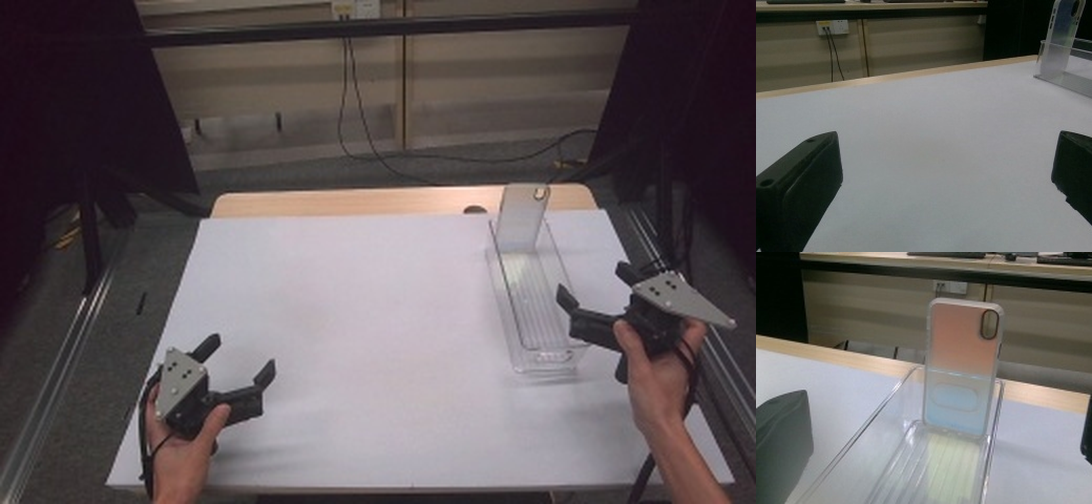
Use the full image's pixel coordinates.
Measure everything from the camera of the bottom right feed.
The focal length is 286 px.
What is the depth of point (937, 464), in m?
0.286
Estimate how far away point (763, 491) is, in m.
0.065
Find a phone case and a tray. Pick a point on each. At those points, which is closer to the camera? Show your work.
Phone case: pixel (962, 375), depth ~ 29.9 cm
Tray: pixel (939, 480), depth ~ 26.7 cm
Compare the depths: 26.7 < 29.9
Answer: tray
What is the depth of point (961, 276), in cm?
105.1
